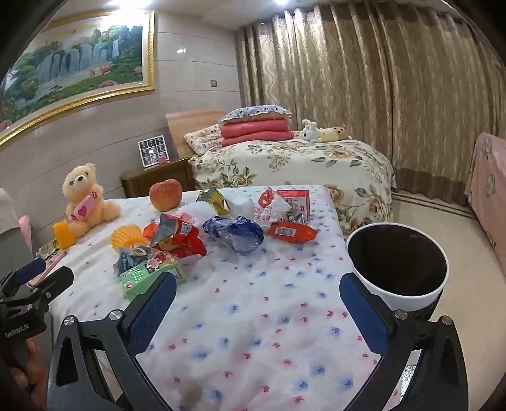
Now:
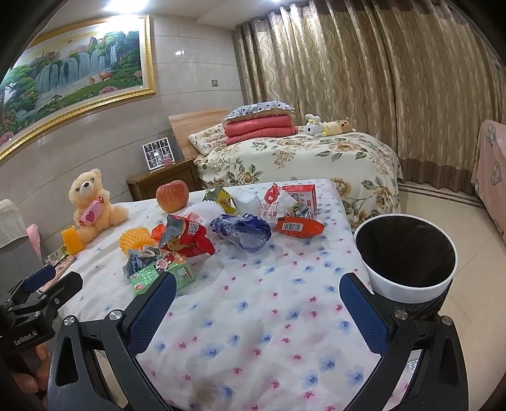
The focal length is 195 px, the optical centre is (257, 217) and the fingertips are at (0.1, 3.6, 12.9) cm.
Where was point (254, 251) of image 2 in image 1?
[246, 254]
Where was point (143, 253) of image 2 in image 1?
[134, 251]
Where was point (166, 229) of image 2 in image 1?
[158, 228]
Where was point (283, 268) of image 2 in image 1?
[275, 273]
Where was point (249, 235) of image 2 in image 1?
[241, 238]
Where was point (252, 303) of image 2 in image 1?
[243, 306]
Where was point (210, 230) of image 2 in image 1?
[202, 231]
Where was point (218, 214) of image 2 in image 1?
[211, 215]
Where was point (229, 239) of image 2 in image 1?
[221, 241]
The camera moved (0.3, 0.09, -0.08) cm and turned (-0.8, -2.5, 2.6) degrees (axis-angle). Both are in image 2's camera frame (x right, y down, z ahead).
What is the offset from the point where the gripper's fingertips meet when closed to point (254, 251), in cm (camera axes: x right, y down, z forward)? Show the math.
Match in image 1: (246, 254)
Lens distortion: small
Corrected for the turn = (246, 254) rotated by (0.8, 2.5, -2.6) degrees = (256, 251)
Disparity in x = 256 - 254 = 2 px, too small to triangulate
Estimated depth ≈ 28.1 cm
Right of the camera = (x - centre x) * depth / focal length = (254 - 257) * 28.1 / 195 = -0.4 cm
Down from the camera = (y - centre y) * depth / focal length = (251 - 217) * 28.1 / 195 = 4.9 cm
Offset = (right, down, depth) - fingertips = (-0.4, 4.9, 28.1) - (0.1, 3.6, 12.9) = (-0.5, 1.3, 15.2) cm
Between the fingers? no
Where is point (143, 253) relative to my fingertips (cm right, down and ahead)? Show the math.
Match in image 1: (134, 251)
Lens distortion: too large to triangulate
Estimated depth ≈ 24.2 cm
Right of the camera ≈ -16.3 cm
Down from the camera ≈ 5.2 cm
Offset = (right, down, depth) - fingertips = (-16.3, 5.2, 24.2) - (0.1, 3.6, 12.9) = (-16.4, 1.6, 11.3) cm
Between the fingers? no
